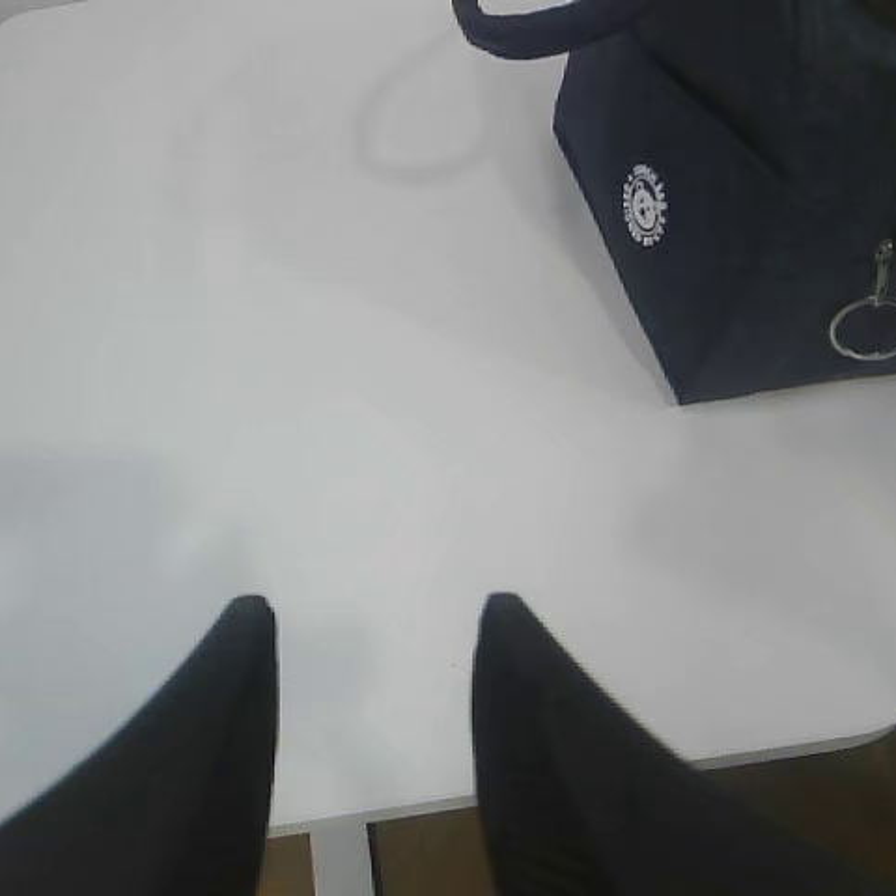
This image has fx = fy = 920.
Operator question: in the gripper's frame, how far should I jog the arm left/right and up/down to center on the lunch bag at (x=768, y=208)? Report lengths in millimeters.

Move the gripper 132 millimeters to the right and 31 millimeters up.

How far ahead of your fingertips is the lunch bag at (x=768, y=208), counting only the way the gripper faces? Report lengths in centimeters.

Still 21.1 centimeters.

